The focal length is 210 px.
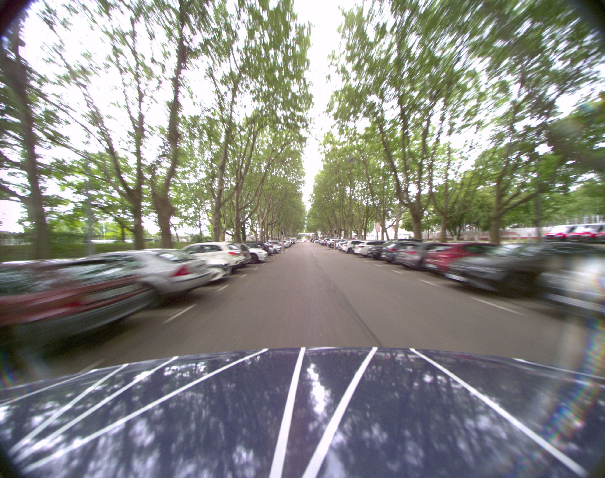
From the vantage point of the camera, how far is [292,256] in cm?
2120

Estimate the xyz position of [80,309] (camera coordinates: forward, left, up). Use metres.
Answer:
(3.08, 3.23, -0.98)

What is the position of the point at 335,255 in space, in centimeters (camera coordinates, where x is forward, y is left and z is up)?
(2055, -310, -141)

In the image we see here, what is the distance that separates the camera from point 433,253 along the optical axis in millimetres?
8882

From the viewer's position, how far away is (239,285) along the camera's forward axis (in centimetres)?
817

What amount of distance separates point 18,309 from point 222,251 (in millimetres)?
7390

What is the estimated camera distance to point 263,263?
618 inches

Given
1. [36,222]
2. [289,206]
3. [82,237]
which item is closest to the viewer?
[36,222]

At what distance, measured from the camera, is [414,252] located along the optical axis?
1001 centimetres

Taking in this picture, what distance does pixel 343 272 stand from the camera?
1043 centimetres

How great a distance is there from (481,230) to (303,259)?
51.3 m

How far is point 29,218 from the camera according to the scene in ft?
38.5

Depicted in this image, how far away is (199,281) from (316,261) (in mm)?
10974

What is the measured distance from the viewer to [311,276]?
951 cm

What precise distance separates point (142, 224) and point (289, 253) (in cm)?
1487

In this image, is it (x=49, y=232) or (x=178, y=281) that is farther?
(x=49, y=232)

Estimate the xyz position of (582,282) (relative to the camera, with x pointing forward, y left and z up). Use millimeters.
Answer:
(4060, -5329, -788)

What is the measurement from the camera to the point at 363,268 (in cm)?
1185

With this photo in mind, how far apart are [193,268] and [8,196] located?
30921 mm

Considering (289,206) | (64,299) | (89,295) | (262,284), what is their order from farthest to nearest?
(289,206) > (262,284) > (89,295) > (64,299)

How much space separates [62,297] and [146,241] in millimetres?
25410

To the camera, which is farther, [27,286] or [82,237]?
[82,237]

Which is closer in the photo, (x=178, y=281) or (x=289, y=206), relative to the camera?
(x=178, y=281)
